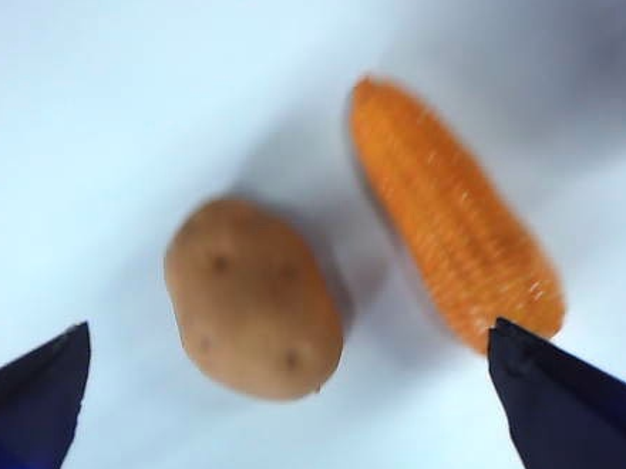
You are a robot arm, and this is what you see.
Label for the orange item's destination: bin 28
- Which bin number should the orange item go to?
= Bin 28
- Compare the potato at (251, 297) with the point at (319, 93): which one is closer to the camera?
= potato at (251, 297)
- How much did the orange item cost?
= I can't tell its price from a photo.
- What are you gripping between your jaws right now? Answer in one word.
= Nothing
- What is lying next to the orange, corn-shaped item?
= A brown potato is lying next to it.
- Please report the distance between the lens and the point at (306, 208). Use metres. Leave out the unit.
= 0.32
